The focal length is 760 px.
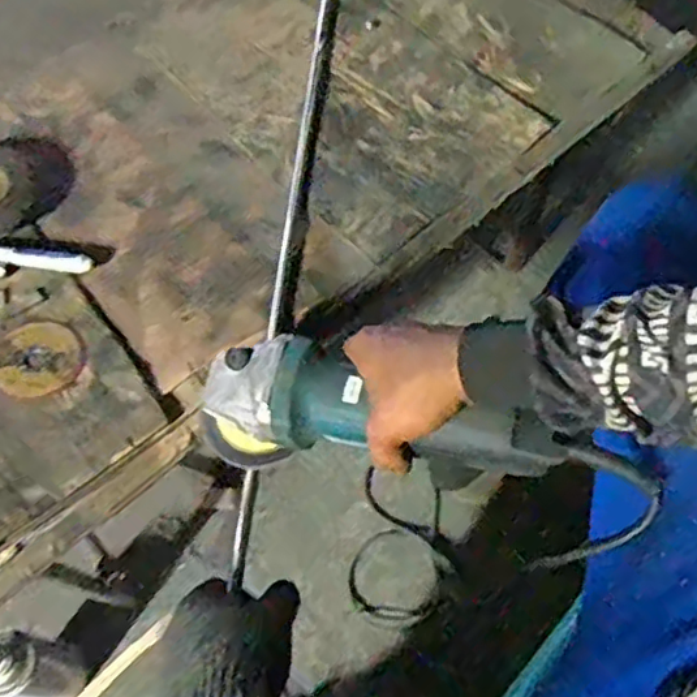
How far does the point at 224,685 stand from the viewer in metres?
0.450

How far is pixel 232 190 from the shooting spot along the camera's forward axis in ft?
2.293

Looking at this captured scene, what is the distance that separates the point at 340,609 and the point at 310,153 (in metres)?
0.532

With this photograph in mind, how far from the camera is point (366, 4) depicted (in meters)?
0.792

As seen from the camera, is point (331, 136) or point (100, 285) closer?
point (100, 285)

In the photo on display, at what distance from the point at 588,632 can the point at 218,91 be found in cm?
58.5

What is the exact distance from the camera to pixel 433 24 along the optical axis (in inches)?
30.88

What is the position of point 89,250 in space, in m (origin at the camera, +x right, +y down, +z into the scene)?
(-0.225, -0.085, 0.656)

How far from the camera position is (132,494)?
0.589 metres

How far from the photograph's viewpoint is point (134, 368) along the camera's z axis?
0.609m

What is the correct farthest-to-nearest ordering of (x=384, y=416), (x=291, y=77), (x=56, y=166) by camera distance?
(x=291, y=77), (x=56, y=166), (x=384, y=416)

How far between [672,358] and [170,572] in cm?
67.9

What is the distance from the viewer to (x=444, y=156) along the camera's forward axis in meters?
0.714

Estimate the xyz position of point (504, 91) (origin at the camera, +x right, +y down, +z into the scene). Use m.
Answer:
(0.154, -0.254, 0.739)

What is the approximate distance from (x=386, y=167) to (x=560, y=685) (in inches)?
18.18

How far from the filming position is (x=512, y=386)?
46.1 cm

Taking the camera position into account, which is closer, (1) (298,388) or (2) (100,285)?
(1) (298,388)

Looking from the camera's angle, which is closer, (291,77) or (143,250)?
(143,250)

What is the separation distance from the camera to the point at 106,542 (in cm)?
82.6

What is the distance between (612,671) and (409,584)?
1.668 ft

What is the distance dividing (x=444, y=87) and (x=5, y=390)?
0.490m

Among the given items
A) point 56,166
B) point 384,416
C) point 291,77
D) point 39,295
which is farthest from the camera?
point 291,77

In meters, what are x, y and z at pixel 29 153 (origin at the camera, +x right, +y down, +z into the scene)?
(-0.292, -0.179, 0.691)
